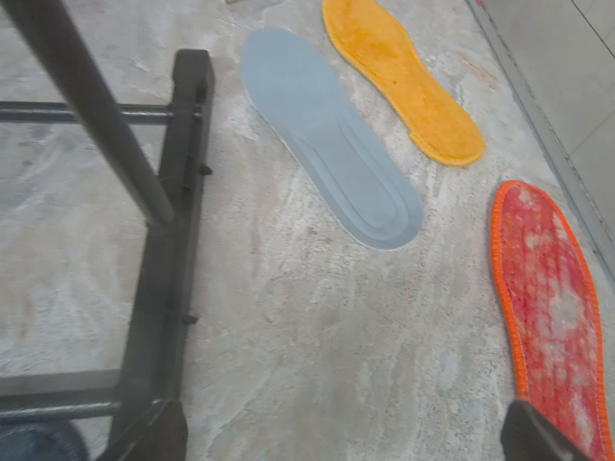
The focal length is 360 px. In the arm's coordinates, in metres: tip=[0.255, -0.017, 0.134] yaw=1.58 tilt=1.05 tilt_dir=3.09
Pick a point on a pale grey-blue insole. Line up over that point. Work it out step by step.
Pale grey-blue insole: pixel (291, 81)
Where the gripper would land: (313, 444)
Gap right in the image ≈ -0.035 m
Gap up in the image ≈ 0.265 m
Image right, in the arm's axes = (cos(yaw), sin(yaw)) = (cos(1.58), sin(1.58)) = (-0.009, 1.000)
Image up, in the arm's axes = (-sin(yaw), cos(yaw)) = (-1.000, -0.009)
Move = gap right * image right + gap up * image up = -0.035 * (-0.009, 1.000) + 0.265 * (-1.000, -0.009) = (-0.265, -0.037) m
Target = tip + move = (0.255, -0.017) + (-0.265, -0.037) = (-0.010, -0.054) m
Length of the move = sqrt((-0.265)^2 + (-0.037)^2) = 0.268 m
Lined up before moving (within 0.02 m)? 0.268 >= 0.02, so no
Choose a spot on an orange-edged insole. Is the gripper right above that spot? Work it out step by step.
Orange-edged insole: pixel (540, 273)
Where the gripper would land: (313, 444)
Gap right in the image ≈ 0.166 m
Gap up in the image ≈ 0.104 m
Image right, in the arm's axes = (cos(yaw), sin(yaw)) = (cos(1.58), sin(1.58)) = (-0.009, 1.000)
Image up, in the arm's axes = (-sin(yaw), cos(yaw)) = (-1.000, -0.009)
Move = gap right * image right + gap up * image up = 0.166 * (-0.009, 1.000) + 0.104 * (-1.000, -0.009) = (-0.105, 0.165) m
Target = tip + move = (0.255, -0.017) + (-0.105, 0.165) = (0.150, 0.148) m
Length of the move = sqrt((-0.105)^2 + 0.165^2) = 0.196 m
Lined up (within 0.02 m)? 0.196 >= 0.02, so no
